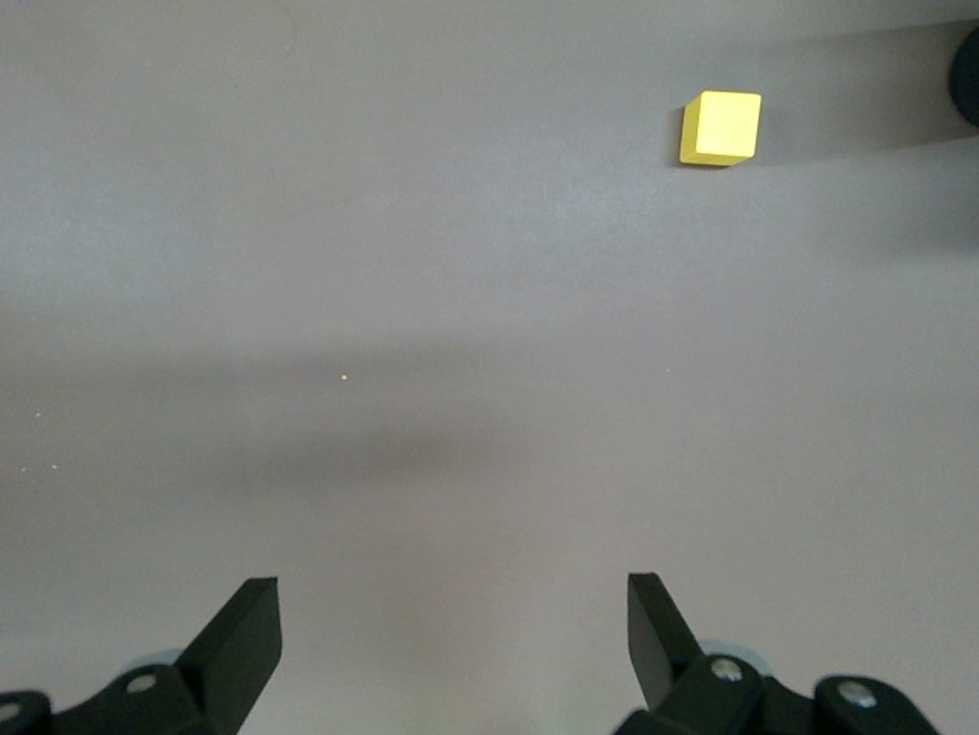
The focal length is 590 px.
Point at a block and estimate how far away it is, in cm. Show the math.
Location: (719, 127)
Edge pixels: (681, 125), (757, 132)
Size in pixels = √((757 − 681)² + (132 − 125)²) = 76 px
Real size ≈ 6.4 cm
Distance = focal length × real size / size in pixels = 590 × 6.4 / 76 = 49.7 cm
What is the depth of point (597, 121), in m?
0.528
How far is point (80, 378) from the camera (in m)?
0.574
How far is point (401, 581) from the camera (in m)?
0.604
